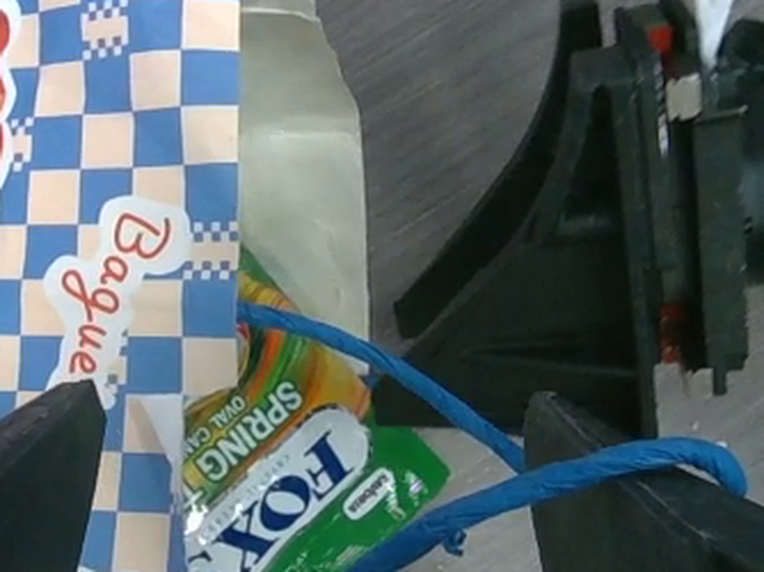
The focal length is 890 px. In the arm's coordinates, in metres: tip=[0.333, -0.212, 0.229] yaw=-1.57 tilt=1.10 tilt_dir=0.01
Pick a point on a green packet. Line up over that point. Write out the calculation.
Green packet: at (298, 483)
Where the gripper would land: (325, 454)
Offset right in the picture ≈ -0.010 m
Offset up in the picture ≈ -0.010 m
Picture right, in the arm's axes = (cos(yaw), sin(yaw)) = (cos(-1.57), sin(-1.57)) = (0.001, -1.000)
Picture up, in the arm's axes = (-sin(yaw), cos(yaw)) = (1.000, 0.001)
Move = offset right × picture right + offset up × picture up = -0.010 × (0.001, -1.000) + (-0.010) × (1.000, 0.001) = (-0.010, 0.010) m
Goal = tip + move = (0.333, -0.212) + (-0.010, 0.010) = (0.323, -0.202) m
Distance to move = √((-0.010)² + 0.010²) = 0.014 m
Lined up already (within 0.02 m)? 0.014 < 0.02, so yes
